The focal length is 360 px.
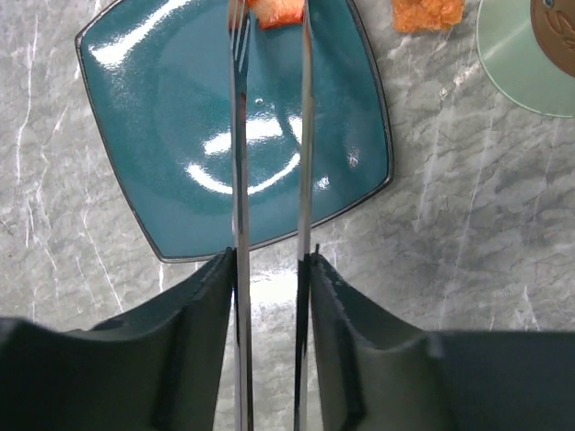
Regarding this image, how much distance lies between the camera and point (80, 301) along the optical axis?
0.990 feet

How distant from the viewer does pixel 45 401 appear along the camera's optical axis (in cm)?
3.8

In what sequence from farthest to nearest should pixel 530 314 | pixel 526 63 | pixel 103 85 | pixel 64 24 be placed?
pixel 64 24, pixel 103 85, pixel 530 314, pixel 526 63

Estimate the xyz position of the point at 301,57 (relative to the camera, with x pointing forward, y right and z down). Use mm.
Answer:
(218, 9, -96)

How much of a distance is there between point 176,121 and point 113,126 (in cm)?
4.7

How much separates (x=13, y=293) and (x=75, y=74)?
0.661 feet

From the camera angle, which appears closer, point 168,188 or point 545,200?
point 545,200

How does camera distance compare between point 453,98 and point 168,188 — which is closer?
point 453,98

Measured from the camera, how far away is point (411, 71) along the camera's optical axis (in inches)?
8.59

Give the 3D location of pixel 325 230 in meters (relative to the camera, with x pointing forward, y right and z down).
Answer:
(0.244, 0.026, 0.010)

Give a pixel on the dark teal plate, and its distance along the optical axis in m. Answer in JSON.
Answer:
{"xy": [140, 132], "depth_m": 0.246}

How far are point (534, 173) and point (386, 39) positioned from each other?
0.390ft

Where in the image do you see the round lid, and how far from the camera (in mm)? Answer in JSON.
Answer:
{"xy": [518, 76], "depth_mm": 202}

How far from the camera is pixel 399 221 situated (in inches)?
9.13

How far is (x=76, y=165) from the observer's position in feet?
0.931

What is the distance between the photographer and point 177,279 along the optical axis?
0.276 metres

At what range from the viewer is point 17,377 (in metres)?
0.034

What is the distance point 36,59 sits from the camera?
0.916ft

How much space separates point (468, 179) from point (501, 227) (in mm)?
36
